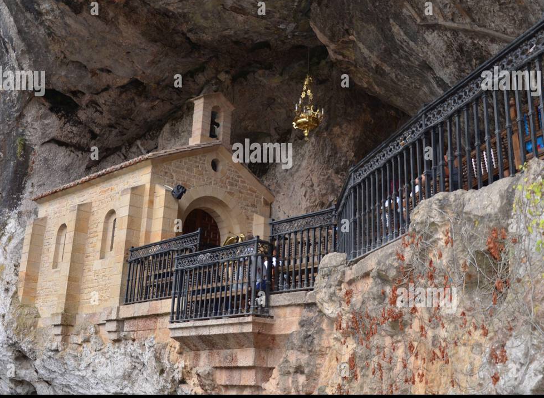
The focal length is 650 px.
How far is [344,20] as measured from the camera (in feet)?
46.1

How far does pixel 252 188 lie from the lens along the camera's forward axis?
54.7 ft

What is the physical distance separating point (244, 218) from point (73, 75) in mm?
7186

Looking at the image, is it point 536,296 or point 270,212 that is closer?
point 536,296

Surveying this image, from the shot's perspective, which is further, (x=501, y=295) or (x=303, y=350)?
(x=303, y=350)

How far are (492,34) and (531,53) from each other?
5947 millimetres

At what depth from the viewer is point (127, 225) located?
14.1 metres

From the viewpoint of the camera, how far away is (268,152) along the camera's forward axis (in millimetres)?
19936

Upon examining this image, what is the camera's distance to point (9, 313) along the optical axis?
1645 centimetres

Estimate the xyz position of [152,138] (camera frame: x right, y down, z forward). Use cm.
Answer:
(-393, -198, 2132)

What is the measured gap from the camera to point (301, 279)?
10959mm

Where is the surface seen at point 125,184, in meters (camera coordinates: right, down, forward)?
(-3.42, -0.34, 15.07)

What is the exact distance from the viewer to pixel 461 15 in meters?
11.5

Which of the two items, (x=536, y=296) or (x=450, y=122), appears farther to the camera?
(x=450, y=122)

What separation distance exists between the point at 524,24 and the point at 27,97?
14328 millimetres

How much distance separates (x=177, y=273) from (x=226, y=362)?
2107mm

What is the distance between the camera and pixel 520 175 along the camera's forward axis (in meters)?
5.38

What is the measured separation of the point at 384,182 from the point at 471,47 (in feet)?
13.7

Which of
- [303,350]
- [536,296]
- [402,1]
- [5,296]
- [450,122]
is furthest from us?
[5,296]

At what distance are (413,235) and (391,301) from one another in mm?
747

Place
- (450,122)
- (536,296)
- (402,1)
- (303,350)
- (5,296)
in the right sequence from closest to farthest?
(536,296) < (450,122) < (303,350) < (402,1) < (5,296)

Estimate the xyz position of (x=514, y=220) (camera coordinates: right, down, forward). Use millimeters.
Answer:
(1920, 167, 5193)

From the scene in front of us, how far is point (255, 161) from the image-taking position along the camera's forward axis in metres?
19.9
